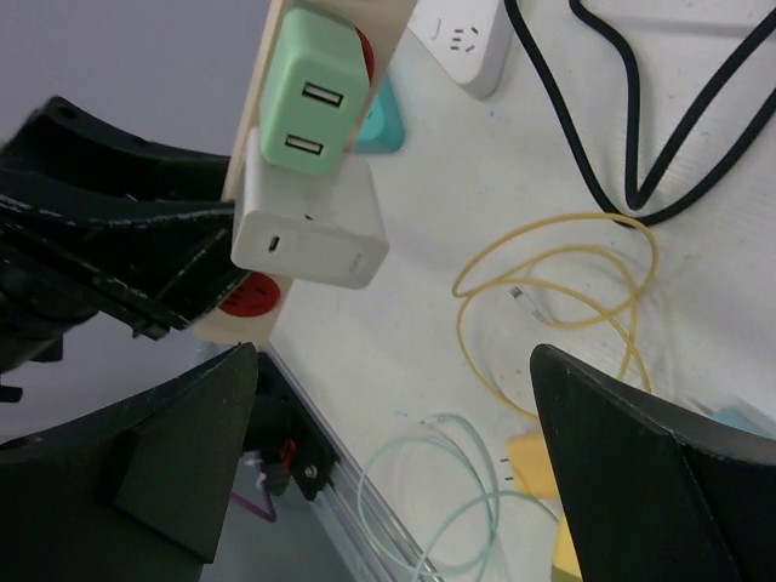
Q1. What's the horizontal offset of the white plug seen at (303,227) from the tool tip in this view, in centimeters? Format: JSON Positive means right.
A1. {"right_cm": -3}

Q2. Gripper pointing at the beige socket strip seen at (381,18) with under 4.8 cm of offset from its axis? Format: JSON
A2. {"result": false}

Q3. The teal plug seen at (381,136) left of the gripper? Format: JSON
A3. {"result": true}

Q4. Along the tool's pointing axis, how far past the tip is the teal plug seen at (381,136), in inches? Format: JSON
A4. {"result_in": 12}

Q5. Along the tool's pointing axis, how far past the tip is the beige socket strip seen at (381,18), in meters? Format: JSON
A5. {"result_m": 0.10}

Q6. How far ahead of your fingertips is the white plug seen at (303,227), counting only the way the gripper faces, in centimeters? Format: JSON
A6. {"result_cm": 4}

